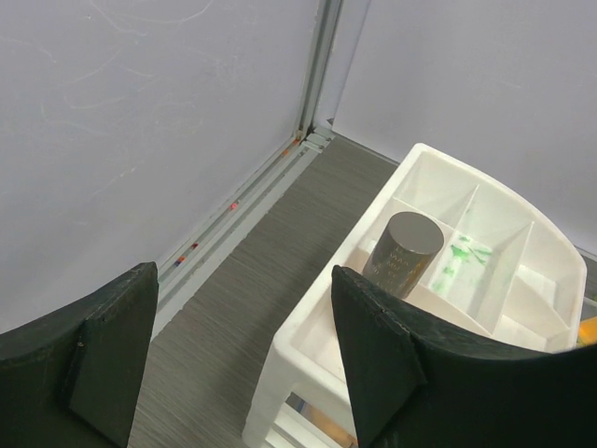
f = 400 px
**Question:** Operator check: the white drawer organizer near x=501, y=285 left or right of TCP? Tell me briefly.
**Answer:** Easy: right.

